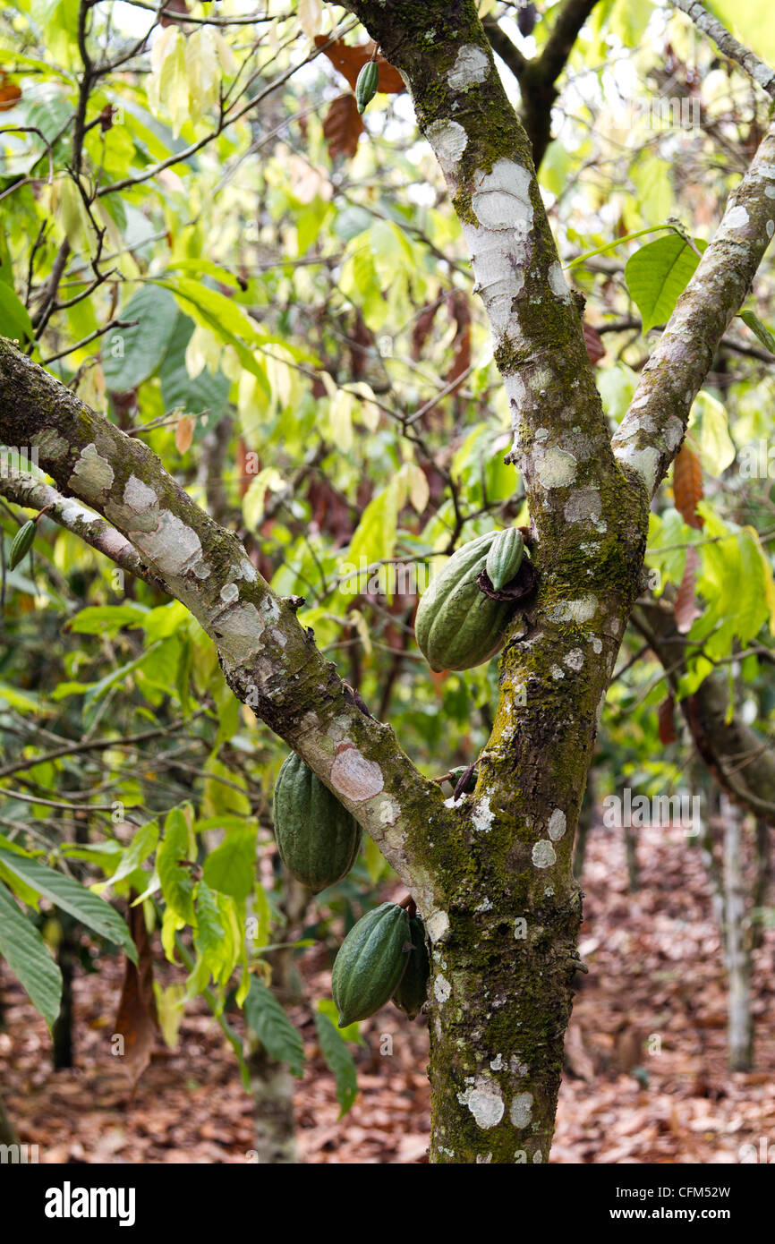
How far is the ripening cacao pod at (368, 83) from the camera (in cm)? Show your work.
Endpoints: (371, 59), (361, 115)
Real size ≈ 7.3 cm
Size in the image = √((371 - 361)² + (115 - 59)²) = 57 px
Focal length ≈ 990 px
Distance = focal length × real size / size in the image = 990 × 7.3 / 57 = 126.8 cm
